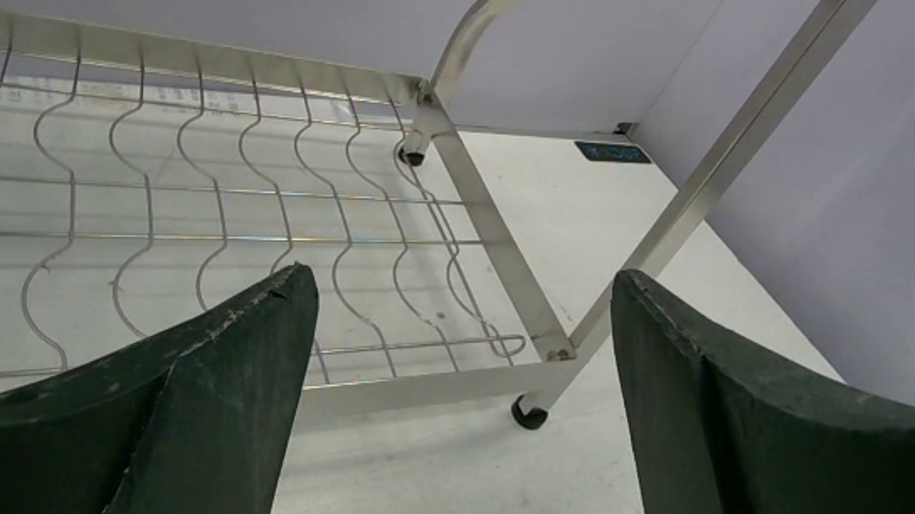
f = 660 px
38 cm forward along the gripper axis — would that still leave it short of the rack seen at (x=143, y=172)? (Y/N)
Answer: N
Looking at the image, is the rack seen at (x=143, y=172) situated on the gripper's left or right? Answer in a sentence.
Answer: To reach the rack seen at (x=143, y=172), the hand has to go left.
